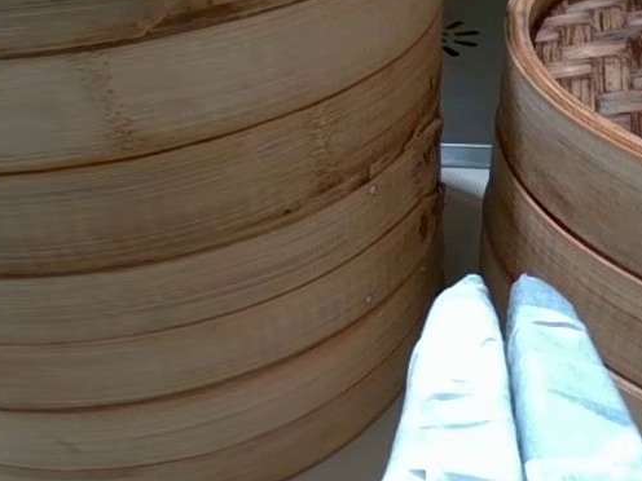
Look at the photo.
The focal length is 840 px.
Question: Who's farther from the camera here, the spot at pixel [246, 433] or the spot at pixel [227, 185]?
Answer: The spot at pixel [246, 433] lies farther out.

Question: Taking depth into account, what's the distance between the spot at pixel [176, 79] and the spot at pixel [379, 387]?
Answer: Looks like 17.9 cm.

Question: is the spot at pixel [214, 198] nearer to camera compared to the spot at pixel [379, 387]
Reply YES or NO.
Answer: YES

